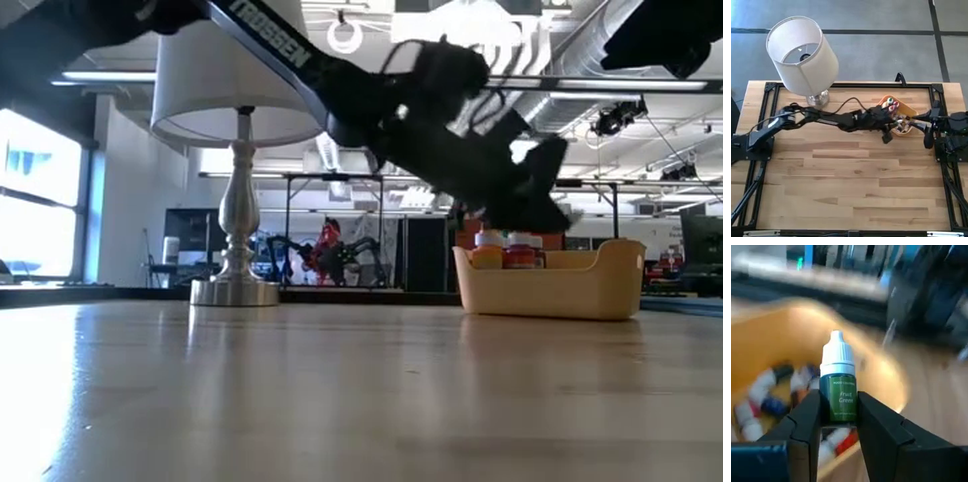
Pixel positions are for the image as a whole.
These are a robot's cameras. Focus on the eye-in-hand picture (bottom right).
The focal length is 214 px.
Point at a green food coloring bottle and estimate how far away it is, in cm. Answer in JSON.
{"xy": [838, 384], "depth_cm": 9.8}
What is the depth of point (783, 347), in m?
0.225
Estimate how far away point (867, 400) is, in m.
0.093
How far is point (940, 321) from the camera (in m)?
0.301
